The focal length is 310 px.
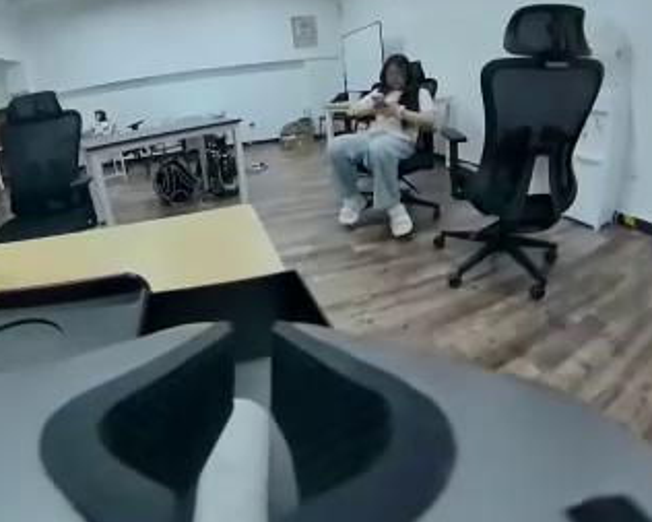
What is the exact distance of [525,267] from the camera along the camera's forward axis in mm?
1471

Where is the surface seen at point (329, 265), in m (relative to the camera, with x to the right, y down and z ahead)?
(0.018, 0.023, 1.750)

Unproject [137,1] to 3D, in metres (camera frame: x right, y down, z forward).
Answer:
(-2.781, -3.886, 3.019)

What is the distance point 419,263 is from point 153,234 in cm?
148.9

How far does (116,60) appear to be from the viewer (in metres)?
3.409

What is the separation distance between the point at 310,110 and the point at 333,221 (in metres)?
3.610

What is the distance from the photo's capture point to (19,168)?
1.127 metres

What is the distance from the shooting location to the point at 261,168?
365.0 cm

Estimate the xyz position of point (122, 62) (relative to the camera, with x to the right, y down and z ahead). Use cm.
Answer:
(-313.6, -300.1, 346.7)

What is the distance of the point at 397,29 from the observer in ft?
10.543

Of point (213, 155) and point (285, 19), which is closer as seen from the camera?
point (213, 155)

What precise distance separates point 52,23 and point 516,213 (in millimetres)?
6164

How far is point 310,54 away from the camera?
451.2 cm

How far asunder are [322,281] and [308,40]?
4.659 meters

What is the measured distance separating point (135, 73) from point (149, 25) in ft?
2.696

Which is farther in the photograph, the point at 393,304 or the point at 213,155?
the point at 213,155

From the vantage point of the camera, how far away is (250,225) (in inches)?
19.25

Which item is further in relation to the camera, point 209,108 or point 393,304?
point 209,108

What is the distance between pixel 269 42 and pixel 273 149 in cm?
184.9

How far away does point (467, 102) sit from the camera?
275.4 centimetres

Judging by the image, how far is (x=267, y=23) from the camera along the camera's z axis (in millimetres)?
3978
